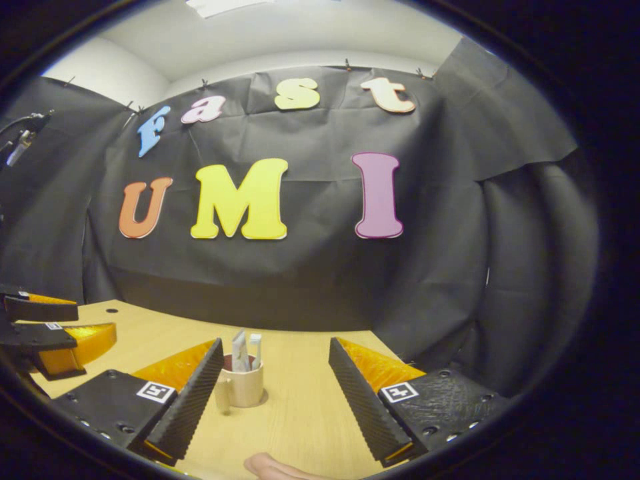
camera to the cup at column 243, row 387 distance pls Estimated at 0.24 meters.
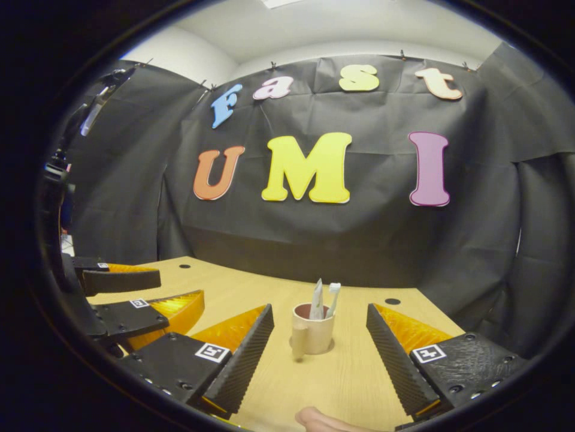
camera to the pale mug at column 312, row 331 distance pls Estimated at 0.28 meters.
